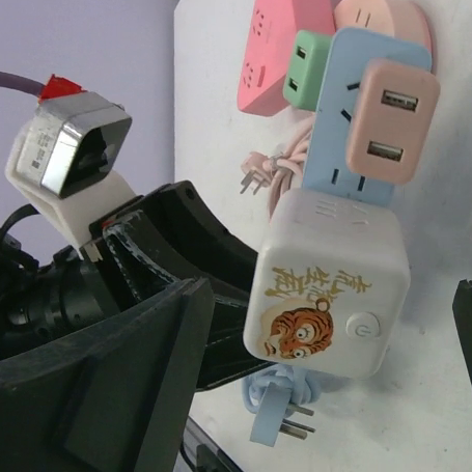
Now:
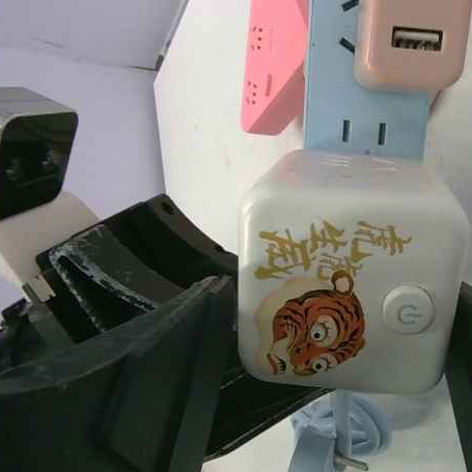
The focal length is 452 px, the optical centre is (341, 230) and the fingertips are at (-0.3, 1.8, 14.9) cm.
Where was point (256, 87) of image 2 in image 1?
[252, 72]
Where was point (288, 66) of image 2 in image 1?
[279, 67]
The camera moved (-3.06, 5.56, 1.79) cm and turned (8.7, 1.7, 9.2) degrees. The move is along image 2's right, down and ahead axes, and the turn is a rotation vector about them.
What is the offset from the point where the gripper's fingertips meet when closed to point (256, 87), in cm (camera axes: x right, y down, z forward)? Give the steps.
Match in image 1: (252, 72)
Lens distortion: small
Corrected for the turn = (252, 72) rotated by (-8.7, -1.7, -9.2) degrees = (224, 161)
Disparity in y = 161 - 87 = 74 px
Pixels from centre = 161 - 230 = -69 px
Depth = (focal length × move down - pixels from centre × move ahead) / disparity = (452 × 5.56 - (-69) × 1.79) / 74 = (2513.12 - (-123.51)) / 74 = 2636.63 / 74 = 35.6 cm
Right of the camera = (x - centre x) × depth / focal length = (256 - 341) × 35.6 / 452 = -6.7 cm
Down from the camera = (y - centre y) × depth / focal length = (87 - 230) × 35.6 / 452 = -11.3 cm
Offset = (right, down, depth) - fingertips = (-6.7, -11.3, 35.6) - (-0.3, 1.8, 14.9) = (-6.4, -13.1, 20.7) cm
Between the fingers? no
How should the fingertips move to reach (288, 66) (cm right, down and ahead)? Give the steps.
Match in image 1: (279, 67)
Lens distortion: small
Corrected for the turn = (279, 67) rotated by (-8.7, -1.7, -9.2) degrees = (249, 153)
Disparity in y = 153 - 66 = 87 px
Pixels from centre = 153 - 230 = -77 px
Depth = (focal length × move down - pixels from centre × move ahead) / disparity = (452 × 5.56 - (-77) × 1.79) / 87 = (2513.12 - (-137.83)) / 87 = 2650.95 / 87 = 30.5 cm
Right of the camera = (x - centre x) × depth / focal length = (288 - 341) × 30.5 / 452 = -3.6 cm
Down from the camera = (y - centre y) × depth / focal length = (66 - 230) × 30.5 / 452 = -11.1 cm
Offset = (right, down, depth) - fingertips = (-3.6, -11.1, 30.5) - (-0.3, 1.8, 14.9) = (-3.3, -12.9, 15.6) cm
Between the fingers? no
